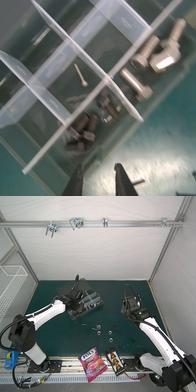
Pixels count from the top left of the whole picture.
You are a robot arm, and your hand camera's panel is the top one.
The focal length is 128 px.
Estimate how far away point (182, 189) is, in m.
0.20
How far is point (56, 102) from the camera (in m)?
0.18
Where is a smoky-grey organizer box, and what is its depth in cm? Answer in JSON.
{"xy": [10, 66], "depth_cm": 15.0}
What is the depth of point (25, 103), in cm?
18.2
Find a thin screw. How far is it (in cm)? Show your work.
Location: (81, 77)
Opposite edges: (73, 64), (86, 86)
Size in the image = √((86 - 73)² + (86 - 64)²) = 26 px
Actual size ≈ 3.8 cm
Depth = focal length · actual size / size in the image = 128 · 3.8 / 26 = 18.7 cm
